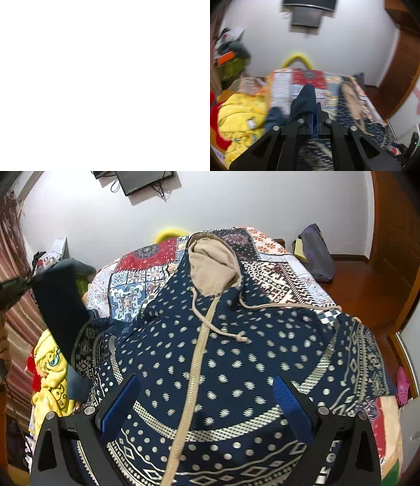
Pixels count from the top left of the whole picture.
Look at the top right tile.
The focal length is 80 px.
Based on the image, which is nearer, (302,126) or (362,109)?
(302,126)

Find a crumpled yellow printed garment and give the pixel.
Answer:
[241,115]

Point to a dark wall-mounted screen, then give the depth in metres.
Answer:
(306, 18), 0.750 metres

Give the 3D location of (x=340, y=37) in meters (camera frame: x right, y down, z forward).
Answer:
(0.379, -0.718, 1.023)

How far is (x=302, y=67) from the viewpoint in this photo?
1.250 metres

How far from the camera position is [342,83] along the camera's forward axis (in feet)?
1.629

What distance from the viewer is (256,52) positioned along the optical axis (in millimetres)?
957

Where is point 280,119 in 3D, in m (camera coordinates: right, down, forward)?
(-0.138, 0.139, 0.280)

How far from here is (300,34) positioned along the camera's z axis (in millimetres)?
943

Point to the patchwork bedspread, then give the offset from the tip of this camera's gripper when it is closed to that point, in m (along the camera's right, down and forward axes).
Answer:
(309,79), offset (-0.033, -0.073, 0.390)

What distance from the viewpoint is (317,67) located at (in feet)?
4.257

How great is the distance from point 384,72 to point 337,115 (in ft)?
7.046

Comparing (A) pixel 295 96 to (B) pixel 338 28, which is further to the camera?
(B) pixel 338 28

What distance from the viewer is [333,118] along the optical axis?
361 mm

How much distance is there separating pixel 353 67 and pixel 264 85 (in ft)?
4.743

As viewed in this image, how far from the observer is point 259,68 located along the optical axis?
44.29 inches

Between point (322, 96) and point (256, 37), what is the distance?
1.249 m

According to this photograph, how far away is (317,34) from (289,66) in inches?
25.50

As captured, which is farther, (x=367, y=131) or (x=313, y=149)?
(x=367, y=131)

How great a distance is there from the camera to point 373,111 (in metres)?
0.480
